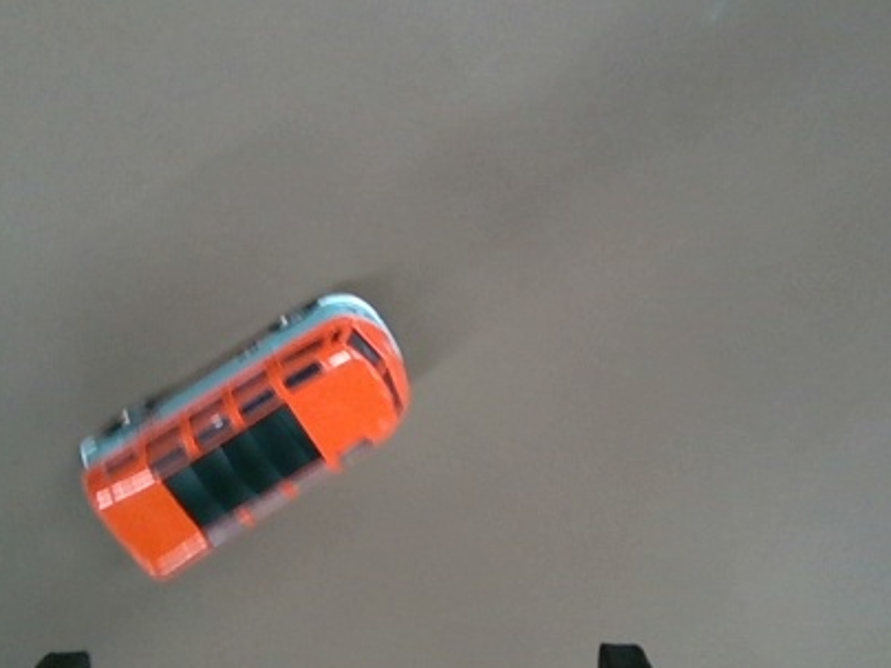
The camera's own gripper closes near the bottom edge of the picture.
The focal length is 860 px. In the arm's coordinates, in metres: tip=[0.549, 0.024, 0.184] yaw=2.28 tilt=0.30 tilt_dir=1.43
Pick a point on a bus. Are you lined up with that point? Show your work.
Bus: at (245, 459)
Spot straight below the gripper: (291, 405)
Error right in the image ~ -0.016 m
Error up in the image ~ -0.019 m
Image right, in the arm's axes = (cos(yaw), sin(yaw)) = (cos(2.28), sin(2.28)) = (-0.651, 0.759)
Image up, in the arm's axes = (-sin(yaw), cos(yaw)) = (-0.759, -0.651)
Move = error right * image right + error up * image up = -0.016 * (-0.651, 0.759) + (-0.019) * (-0.759, -0.651) = (0.025, 0.000) m
New position = tip + move = (0.549, 0.024) + (0.025, 0.000) = (0.574, 0.024) m
Length of the move = sqrt(0.025**2 + 0.000**2) = 0.025 m
Lined up (within 0.02 m)? 0.025 >= 0.02, so no
